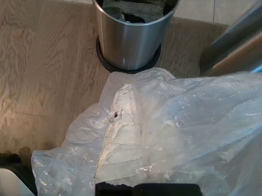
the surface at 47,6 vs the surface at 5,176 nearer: surface at 5,176
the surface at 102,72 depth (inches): 27.7
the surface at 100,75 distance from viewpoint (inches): 27.6
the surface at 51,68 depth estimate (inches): 27.3
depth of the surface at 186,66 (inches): 28.9
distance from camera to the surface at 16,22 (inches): 28.3
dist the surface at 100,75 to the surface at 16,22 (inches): 15.2
